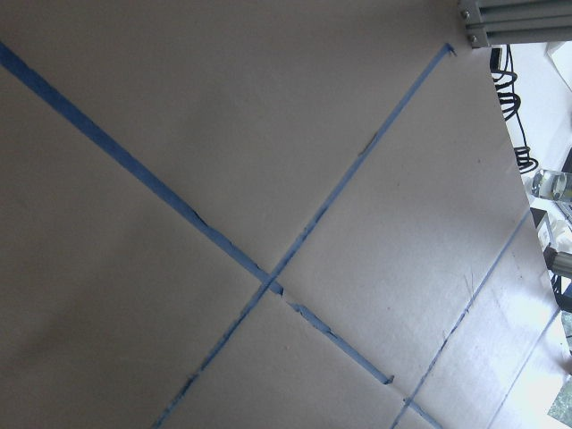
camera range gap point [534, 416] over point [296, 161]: 0.733 metres.
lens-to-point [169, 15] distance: 0.286 metres.
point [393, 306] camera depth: 0.549 metres.
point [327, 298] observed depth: 0.464 metres.
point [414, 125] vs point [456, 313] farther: Point [456, 313].
